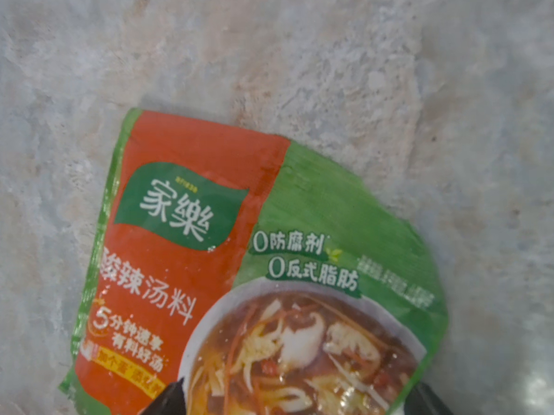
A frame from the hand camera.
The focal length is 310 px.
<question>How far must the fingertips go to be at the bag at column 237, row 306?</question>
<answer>3.1 cm.</answer>
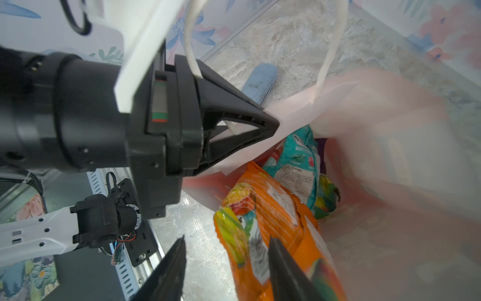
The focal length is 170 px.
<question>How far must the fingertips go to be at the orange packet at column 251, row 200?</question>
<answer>3.6 cm.</answer>
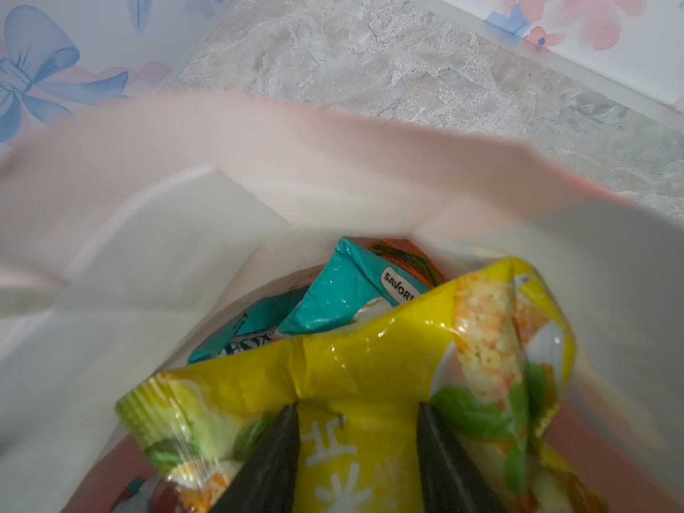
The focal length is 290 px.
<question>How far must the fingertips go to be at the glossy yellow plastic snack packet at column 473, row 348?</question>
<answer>4.5 cm.</answer>
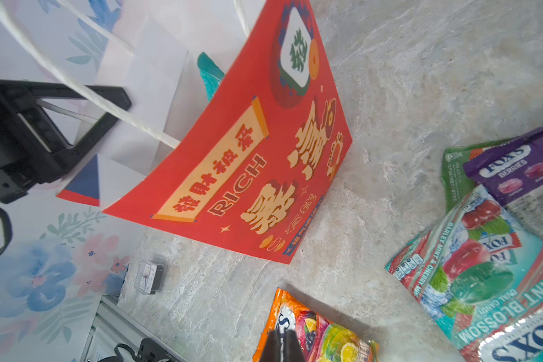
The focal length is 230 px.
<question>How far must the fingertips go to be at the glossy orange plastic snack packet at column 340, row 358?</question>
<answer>22.6 cm.</answer>
